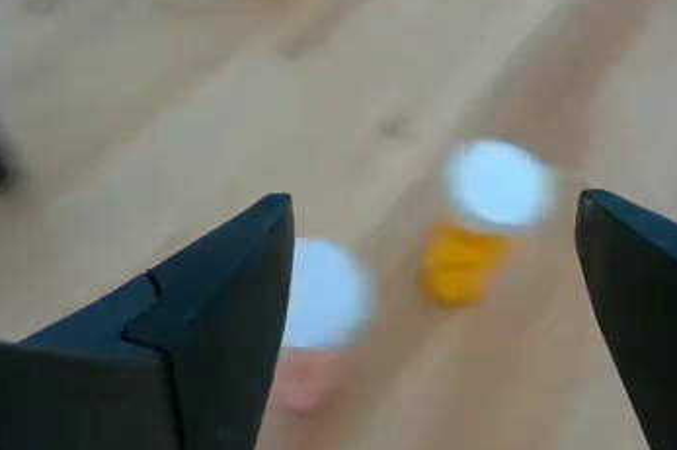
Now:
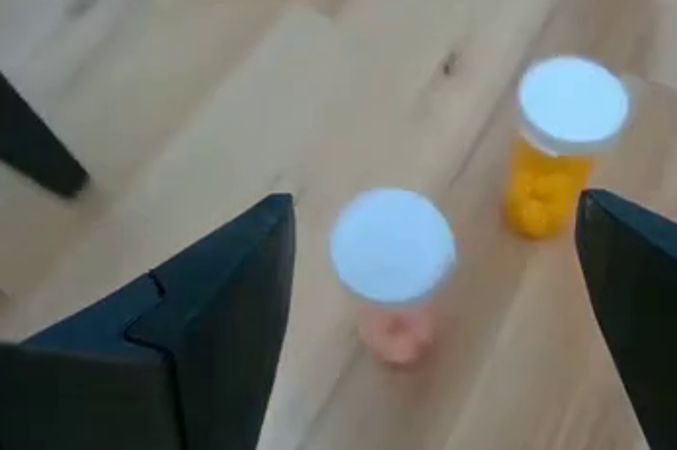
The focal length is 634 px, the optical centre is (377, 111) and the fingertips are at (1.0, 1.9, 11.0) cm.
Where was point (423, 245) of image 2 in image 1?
[338, 297]
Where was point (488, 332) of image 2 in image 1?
[391, 388]
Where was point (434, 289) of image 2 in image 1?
[344, 340]
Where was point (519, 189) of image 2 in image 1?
[438, 258]
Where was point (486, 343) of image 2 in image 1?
[388, 399]
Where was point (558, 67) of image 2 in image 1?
[489, 151]
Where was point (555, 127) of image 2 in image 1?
[476, 207]
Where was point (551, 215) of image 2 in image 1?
[465, 286]
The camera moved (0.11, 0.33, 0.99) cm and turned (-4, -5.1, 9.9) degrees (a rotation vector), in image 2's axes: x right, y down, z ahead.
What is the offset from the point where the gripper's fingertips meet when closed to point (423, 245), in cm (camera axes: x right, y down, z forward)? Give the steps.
Match in image 1: (338, 297)
Lens distortion: small
With the camera's turn undone = (338, 297) rotated by (4, 5.1, -9.9) degrees = (423, 249)
Disparity in y = 249 - 245 = 4 px, too small to triangulate
Depth ≈ 13.4 cm
Right of the camera = (x - centre x) * depth / focal length = (423 - 377) * 13.4 / 634 = 1.0 cm
Down from the camera = (y - centre y) * depth / focal length = (245 - 111) * 13.4 / 634 = 2.8 cm
Offset = (right, down, depth) - fingertips = (1.0, 2.8, 13.4) - (1.0, 1.9, 11.0) = (0.0, 0.9, 2.4) cm
Between the fingers? no
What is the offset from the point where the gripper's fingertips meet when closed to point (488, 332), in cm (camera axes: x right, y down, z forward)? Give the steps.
Match in image 1: (391, 388)
Lens distortion: small
With the camera's turn undone = (391, 388) rotated by (4, 5.1, -9.9) degrees = (489, 328)
Disparity in y = 328 - 332 = -4 px, too small to triangulate
Depth ≈ 18.4 cm
Right of the camera = (x - centre x) * depth / focal length = (488 - 377) * 18.4 / 634 = 3.2 cm
Down from the camera = (y - centre y) * depth / focal length = (332 - 111) * 18.4 / 634 = 6.4 cm
Offset = (right, down, depth) - fingertips = (3.2, 6.4, 18.4) - (1.0, 1.9, 11.0) = (2.2, 4.5, 7.4) cm
Between the fingers? no
